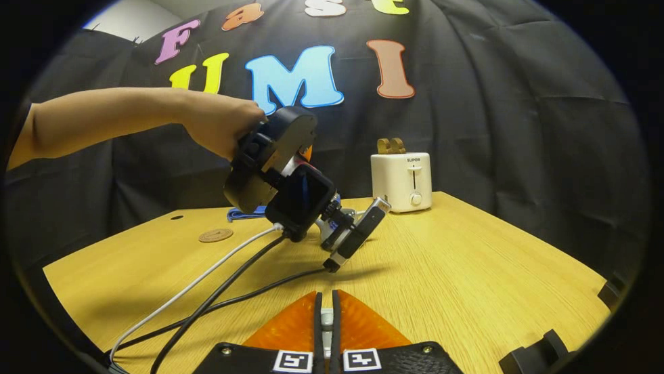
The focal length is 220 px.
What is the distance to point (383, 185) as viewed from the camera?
0.574 meters

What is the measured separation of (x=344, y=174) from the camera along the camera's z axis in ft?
2.440

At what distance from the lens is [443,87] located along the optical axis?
67.2cm

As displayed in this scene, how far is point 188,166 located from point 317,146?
0.534 meters

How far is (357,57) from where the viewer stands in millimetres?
671

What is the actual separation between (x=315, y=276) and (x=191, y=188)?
74.5cm

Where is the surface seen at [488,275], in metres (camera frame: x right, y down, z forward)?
(0.207, 0.126, 0.206)

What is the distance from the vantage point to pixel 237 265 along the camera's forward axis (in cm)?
32.0

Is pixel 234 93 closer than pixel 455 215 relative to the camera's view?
No

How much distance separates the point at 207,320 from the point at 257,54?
36.27 inches

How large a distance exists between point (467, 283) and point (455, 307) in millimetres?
51

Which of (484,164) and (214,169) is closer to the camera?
(484,164)

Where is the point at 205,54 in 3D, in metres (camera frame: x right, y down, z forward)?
(-0.542, -0.674, 0.653)

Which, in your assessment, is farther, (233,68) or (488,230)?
(233,68)

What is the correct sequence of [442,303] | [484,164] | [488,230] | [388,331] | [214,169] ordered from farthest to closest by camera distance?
[214,169]
[484,164]
[488,230]
[442,303]
[388,331]

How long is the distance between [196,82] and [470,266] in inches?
41.58

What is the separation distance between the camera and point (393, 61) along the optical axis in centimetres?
67.5

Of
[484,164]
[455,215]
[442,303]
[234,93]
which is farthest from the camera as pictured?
[234,93]

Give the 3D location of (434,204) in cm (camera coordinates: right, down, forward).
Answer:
(29.7, 5.3, 57.8)

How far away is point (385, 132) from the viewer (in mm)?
721

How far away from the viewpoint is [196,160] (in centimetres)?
74.2

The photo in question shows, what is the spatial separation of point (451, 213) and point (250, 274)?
47.7 centimetres

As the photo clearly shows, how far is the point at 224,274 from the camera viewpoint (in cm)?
28.7
